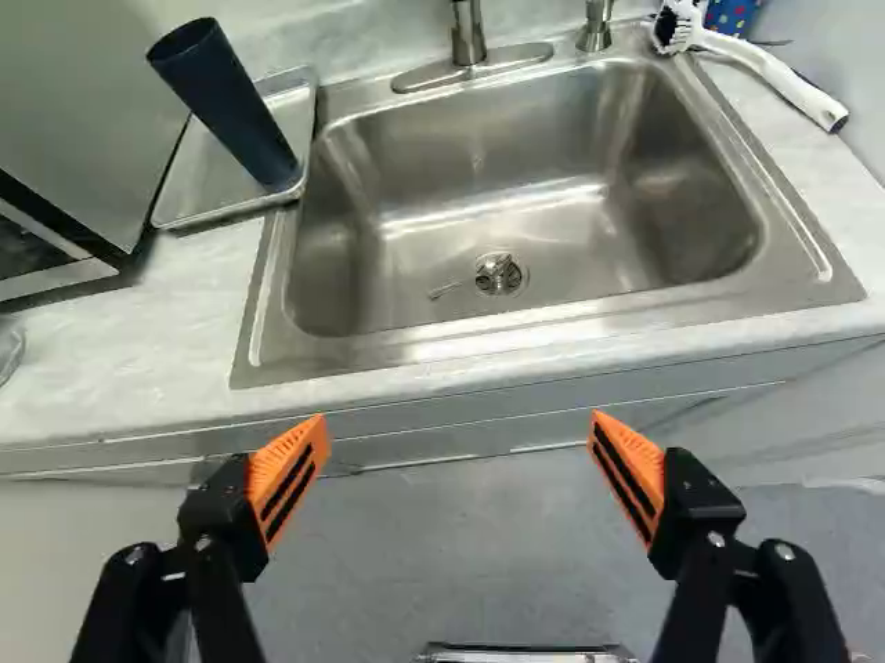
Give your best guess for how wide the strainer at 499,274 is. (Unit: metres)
0.085 m
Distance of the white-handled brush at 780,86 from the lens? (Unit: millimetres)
394 mm
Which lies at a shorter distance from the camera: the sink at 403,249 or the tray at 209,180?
the tray
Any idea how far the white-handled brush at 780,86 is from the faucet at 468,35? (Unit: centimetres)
41.3 cm
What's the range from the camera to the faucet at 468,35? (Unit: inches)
18.5 in
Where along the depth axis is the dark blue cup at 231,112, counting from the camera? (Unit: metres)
0.393 m
